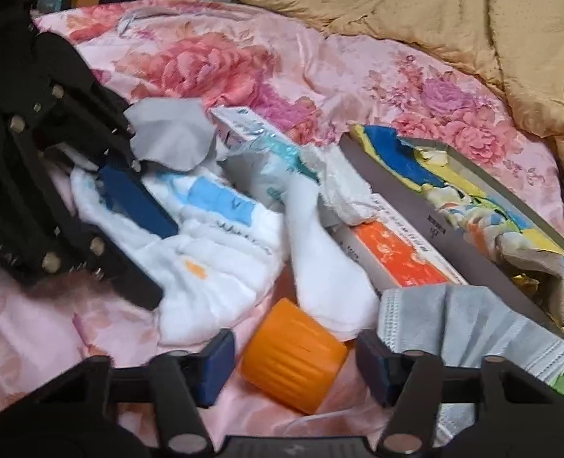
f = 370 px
Prompt: How far is the spot at (x=374, y=95) from me, looking through this camera in centimetres? Just the number.
Response: 64.4

Prompt: How far is the pleated grey face mask seen at (x=454, y=316) from me, looking through this camera in centimetres? Just the number.
Response: 16.8

Prompt: How far is the spot at (x=347, y=9) from me, looking through this camera in centimetres? Just the number.
Response: 79.6

Prompt: How far is the spot at (x=132, y=45) from me, looking through this camera in centimetres? Just the number.
Response: 29.9

Prompt: How far is the spot at (x=455, y=8) from me, looking through this camera in centimetres? Just the number.
Response: 74.5

